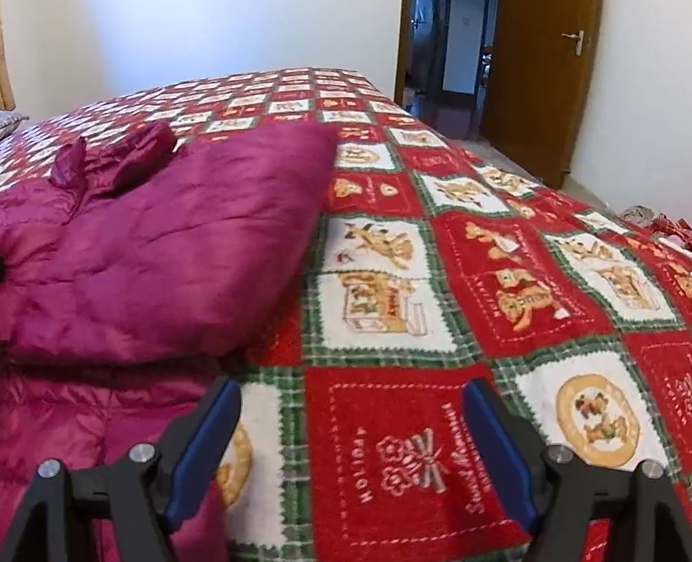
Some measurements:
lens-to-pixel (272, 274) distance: 170 millimeters.
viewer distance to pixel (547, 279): 221 millimeters.
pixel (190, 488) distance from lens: 67 millimeters.
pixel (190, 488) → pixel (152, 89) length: 1410 millimeters.
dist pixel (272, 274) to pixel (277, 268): 4 millimeters.
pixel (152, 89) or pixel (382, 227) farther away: Pixel (152, 89).
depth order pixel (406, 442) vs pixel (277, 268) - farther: Pixel (277, 268).
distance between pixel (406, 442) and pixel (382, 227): 176 millimeters.
